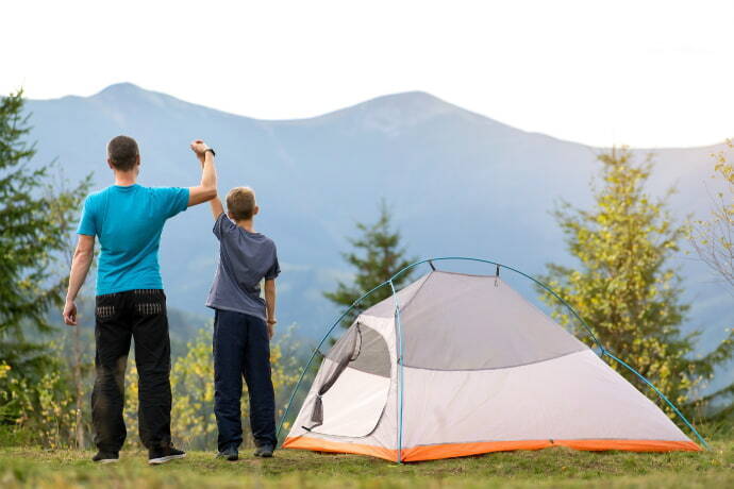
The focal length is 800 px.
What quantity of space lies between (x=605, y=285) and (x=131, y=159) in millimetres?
12097

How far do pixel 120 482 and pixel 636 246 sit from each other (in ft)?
45.8

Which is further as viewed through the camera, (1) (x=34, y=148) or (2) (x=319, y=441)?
(1) (x=34, y=148)

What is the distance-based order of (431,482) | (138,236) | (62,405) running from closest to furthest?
1. (431,482)
2. (138,236)
3. (62,405)

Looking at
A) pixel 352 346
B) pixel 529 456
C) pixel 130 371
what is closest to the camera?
pixel 529 456

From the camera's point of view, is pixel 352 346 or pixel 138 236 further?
pixel 352 346

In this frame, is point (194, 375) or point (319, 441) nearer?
point (319, 441)

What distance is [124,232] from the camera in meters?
5.09

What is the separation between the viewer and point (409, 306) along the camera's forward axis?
6859 mm

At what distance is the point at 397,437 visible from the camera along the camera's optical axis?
6.15 m

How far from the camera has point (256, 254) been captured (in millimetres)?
5730

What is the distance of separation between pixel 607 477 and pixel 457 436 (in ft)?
4.55

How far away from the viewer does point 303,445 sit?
6945 millimetres

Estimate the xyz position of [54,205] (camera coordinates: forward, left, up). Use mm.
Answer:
(17672, 6939, 863)

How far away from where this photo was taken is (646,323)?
627 inches

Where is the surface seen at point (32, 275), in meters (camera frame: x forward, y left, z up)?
(16.61, 6.99, -0.66)

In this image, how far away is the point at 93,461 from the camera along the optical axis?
554 cm

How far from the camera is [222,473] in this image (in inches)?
195

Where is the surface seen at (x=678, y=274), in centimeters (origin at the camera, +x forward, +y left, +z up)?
(1653, -647, -63)

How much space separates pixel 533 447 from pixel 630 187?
1130 cm

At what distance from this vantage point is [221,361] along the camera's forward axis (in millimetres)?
5711

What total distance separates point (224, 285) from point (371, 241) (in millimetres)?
22406

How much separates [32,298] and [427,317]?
42.0 ft
